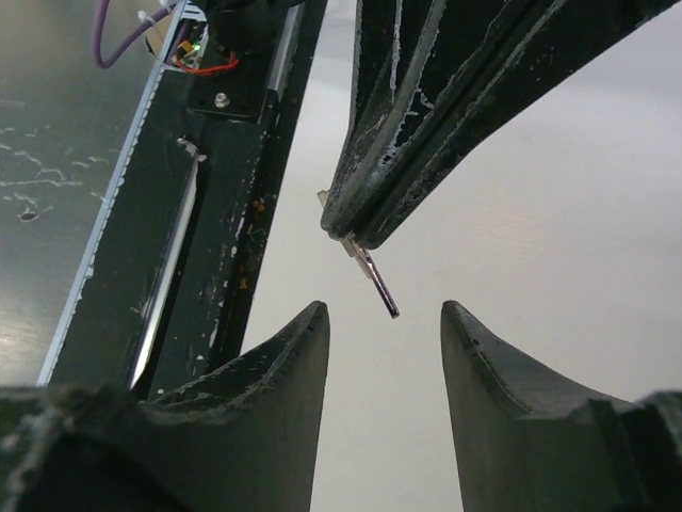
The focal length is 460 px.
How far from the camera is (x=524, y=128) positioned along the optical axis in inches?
17.92

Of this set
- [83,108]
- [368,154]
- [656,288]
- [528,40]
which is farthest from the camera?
[83,108]

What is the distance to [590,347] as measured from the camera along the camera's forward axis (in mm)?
379

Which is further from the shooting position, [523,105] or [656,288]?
[656,288]

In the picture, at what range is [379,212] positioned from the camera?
11.3 centimetres

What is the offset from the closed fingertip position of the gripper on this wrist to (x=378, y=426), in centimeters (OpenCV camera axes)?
(1.7, 11.8, 21.7)

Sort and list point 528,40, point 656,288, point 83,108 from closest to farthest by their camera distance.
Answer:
point 528,40, point 656,288, point 83,108

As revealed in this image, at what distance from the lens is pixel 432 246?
415mm

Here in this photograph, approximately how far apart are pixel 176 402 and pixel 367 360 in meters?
0.32

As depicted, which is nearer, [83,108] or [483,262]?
[483,262]

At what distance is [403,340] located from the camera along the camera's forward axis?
38.8 cm

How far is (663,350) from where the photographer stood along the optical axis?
0.38 meters

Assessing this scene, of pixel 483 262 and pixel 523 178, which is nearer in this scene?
pixel 483 262

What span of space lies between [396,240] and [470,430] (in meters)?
0.33

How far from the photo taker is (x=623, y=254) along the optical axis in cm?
40.6

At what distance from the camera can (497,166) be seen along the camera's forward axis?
0.44 metres

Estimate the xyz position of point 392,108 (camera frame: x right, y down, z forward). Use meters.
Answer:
(0.012, -0.034, 0.104)

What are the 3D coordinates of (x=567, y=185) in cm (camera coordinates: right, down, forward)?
(22.4, -7.0, 43.2)

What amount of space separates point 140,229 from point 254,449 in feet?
1.29

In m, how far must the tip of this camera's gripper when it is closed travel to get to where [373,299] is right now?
0.25

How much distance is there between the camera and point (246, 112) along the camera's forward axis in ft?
1.50

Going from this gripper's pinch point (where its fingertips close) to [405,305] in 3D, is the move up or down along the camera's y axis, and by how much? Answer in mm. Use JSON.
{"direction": "down", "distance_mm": 25}

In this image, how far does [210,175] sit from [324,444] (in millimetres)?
262

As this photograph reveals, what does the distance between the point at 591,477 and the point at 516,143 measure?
45.3cm

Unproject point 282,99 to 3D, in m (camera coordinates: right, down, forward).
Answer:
(-0.059, -0.161, 0.481)

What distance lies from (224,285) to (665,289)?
399 millimetres

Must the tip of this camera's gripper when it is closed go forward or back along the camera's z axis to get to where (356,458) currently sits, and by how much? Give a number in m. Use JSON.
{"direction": "forward", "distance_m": 0.210}
